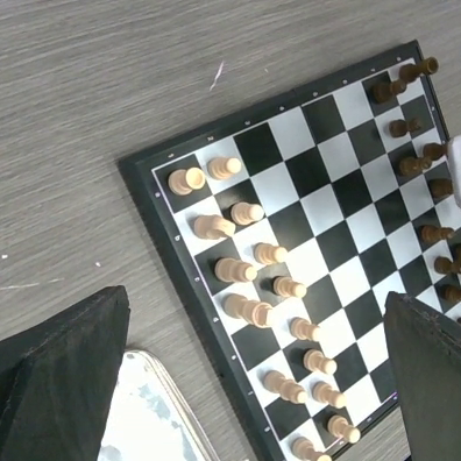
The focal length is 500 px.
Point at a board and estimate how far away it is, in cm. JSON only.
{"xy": [312, 144], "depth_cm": 39.0}
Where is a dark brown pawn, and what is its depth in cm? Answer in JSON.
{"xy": [384, 90], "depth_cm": 41.1}
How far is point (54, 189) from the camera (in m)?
0.319
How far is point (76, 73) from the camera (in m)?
0.324
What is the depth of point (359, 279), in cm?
41.2
